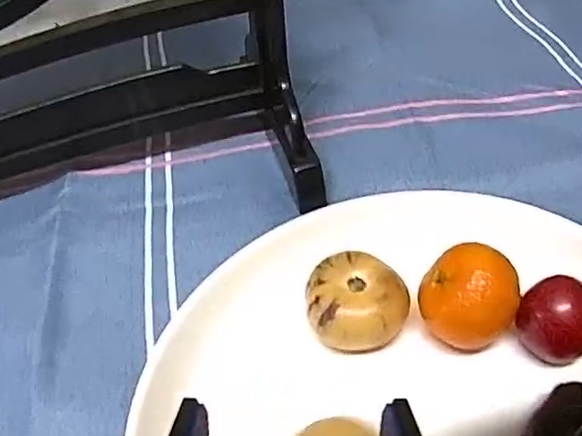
Prompt: What's the z-distance of the red fruit at (558, 309) from the camera, in inches? No need to be exact. Answer in JSON.
Response: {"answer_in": 9}

Prompt: the small orange at (471, 288) broader than 0.7 inches
Answer in JSON.
Response: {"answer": true}

Prompt: What depth would a depth sensor at the camera report for the small orange at (471, 288), in inches? No need to be exact. Answer in JSON.
Response: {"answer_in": 9}

